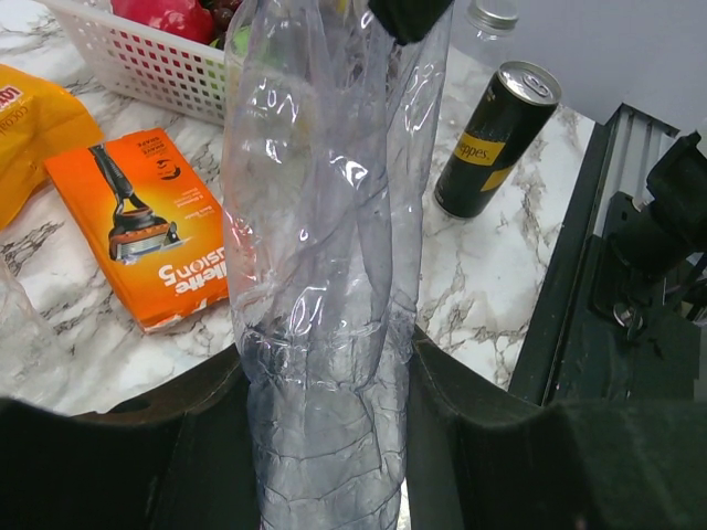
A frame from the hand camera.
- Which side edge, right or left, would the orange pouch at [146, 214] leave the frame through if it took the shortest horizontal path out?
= left
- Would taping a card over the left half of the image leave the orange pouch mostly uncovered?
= no
